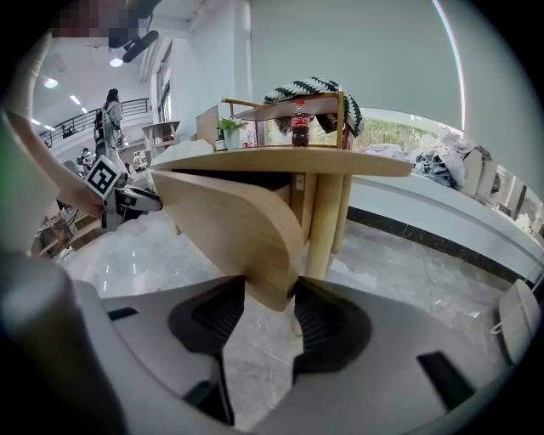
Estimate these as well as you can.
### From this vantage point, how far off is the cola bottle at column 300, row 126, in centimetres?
The depth is 37.0 cm.

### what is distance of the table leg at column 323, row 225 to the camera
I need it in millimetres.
The camera is 171 mm from the table leg at column 323, row 225.

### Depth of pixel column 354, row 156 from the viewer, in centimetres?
Looks like 7.5 cm.

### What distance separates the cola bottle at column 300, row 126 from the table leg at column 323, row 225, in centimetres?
37.2 cm

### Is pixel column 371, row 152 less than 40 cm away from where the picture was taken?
no

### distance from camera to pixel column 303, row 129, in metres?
I'd say 0.375 m.

